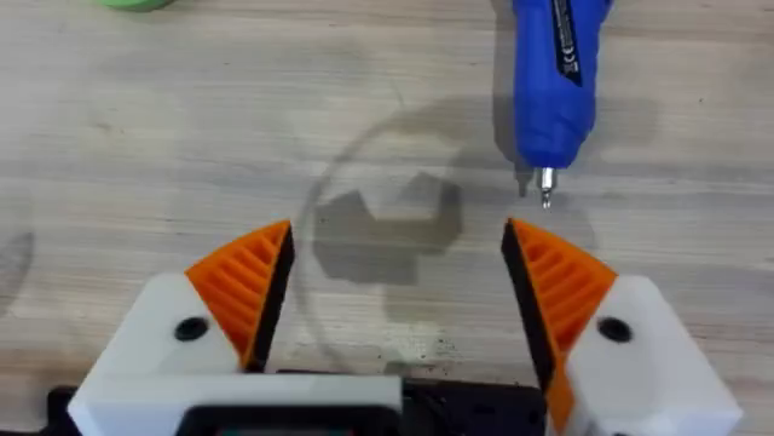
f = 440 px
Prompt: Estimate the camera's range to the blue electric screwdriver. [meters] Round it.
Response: 0.24 meters from the camera.

